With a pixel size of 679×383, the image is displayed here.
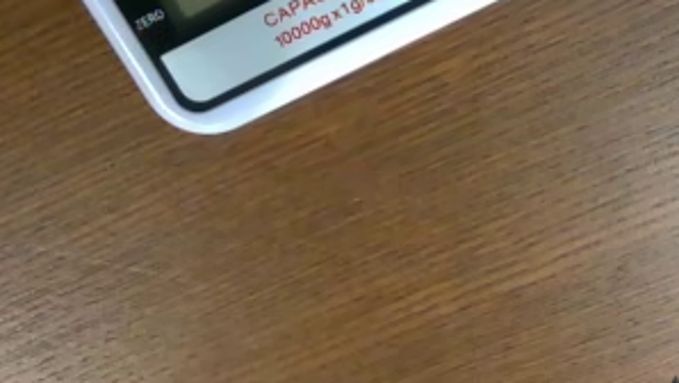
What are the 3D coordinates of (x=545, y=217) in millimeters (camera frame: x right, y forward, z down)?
(49, 176, 6)

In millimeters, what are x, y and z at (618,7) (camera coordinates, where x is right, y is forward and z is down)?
(60, 158, -40)

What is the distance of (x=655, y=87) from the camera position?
0.542 ft

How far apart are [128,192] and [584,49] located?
10.7 centimetres

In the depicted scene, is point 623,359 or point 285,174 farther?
point 623,359

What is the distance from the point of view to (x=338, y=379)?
0.626 ft

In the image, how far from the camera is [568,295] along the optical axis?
0.184 metres

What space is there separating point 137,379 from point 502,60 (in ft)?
0.389

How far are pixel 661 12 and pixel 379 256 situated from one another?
0.084 meters

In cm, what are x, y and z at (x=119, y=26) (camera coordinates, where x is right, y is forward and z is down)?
(-4.2, 13.8, -3.1)

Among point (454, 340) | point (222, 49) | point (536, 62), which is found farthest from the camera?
point (454, 340)

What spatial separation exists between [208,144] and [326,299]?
0.157ft

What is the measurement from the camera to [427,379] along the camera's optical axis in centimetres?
19.2

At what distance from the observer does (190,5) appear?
0.452ft

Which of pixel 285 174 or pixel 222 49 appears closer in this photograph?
pixel 222 49

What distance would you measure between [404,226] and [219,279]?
0.151ft

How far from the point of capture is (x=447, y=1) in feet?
0.465

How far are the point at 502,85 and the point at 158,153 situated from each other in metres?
0.079

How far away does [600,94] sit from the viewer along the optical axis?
6.51 inches

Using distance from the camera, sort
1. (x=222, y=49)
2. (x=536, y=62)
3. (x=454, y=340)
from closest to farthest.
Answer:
(x=222, y=49)
(x=536, y=62)
(x=454, y=340)

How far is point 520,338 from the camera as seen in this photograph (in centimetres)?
18.8

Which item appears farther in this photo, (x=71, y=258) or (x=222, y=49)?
(x=71, y=258)

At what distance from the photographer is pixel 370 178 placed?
17.1 centimetres
